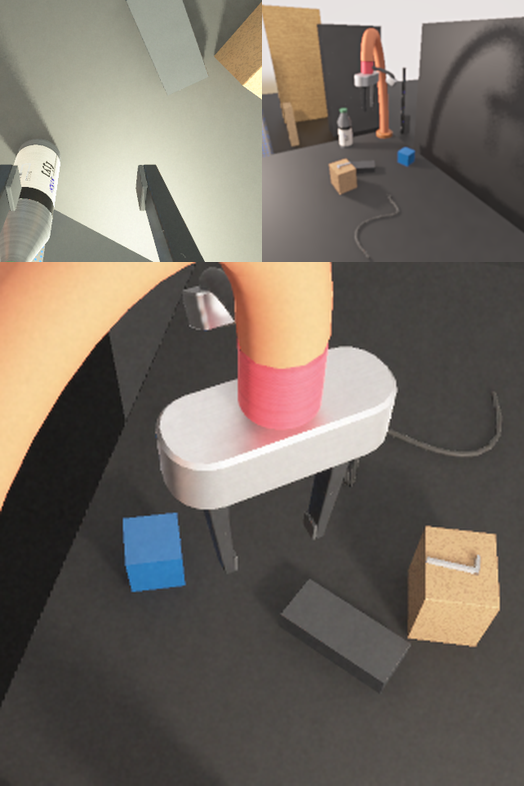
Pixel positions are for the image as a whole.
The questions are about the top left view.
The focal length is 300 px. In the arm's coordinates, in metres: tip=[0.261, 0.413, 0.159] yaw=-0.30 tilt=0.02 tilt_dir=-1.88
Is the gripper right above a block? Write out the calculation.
Block: at (167, 32)
Going straight down, the gripper lands at: (86, 36)
Offset right in the picture ≈ 0.085 m
Offset up in the picture ≈ 0.012 m
Picture right, in the arm's axes = (cos(yaw), sin(yaw)) = (cos(-0.30), sin(-0.30)) = (0.955, -0.296)
Picture up, in the arm's axes = (-sin(yaw), cos(yaw)) = (0.296, 0.955)
Move = offset right * picture right + offset up * picture up = 0.085 * (0.955, -0.296) + 0.012 * (0.296, 0.955) = (0.085, -0.014) m
Goal = tip + move = (0.261, 0.413) + (0.085, -0.014) = (0.346, 0.399) m
Length of the move = sqrt(0.085^2 + (-0.014)^2) = 0.086 m
Lined up (within 0.02 m)? 0.086 >= 0.02, so no
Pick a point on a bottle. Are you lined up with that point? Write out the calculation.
Bottle: at (29, 214)
Going straight down, the gripper lands at: (86, 36)
Offset right in the picture ≈ -0.060 m
Offset up in the picture ≈ -0.142 m
Picture right, in the arm's axes = (cos(yaw), sin(yaw)) = (cos(-0.30), sin(-0.30)) = (0.955, -0.296)
Picture up, in the arm's axes = (-sin(yaw), cos(yaw)) = (0.296, 0.955)
Move = offset right * picture right + offset up * picture up = -0.060 * (0.955, -0.296) + (-0.142) * (0.296, 0.955) = (-0.099, -0.118) m
Goal = tip + move = (0.261, 0.413) + (-0.099, -0.118) = (0.162, 0.295) m
Length of the move = sqrt((-0.099)^2 + (-0.118)^2) = 0.154 m
Lined up (within 0.02 m)? 0.154 >= 0.02, so no
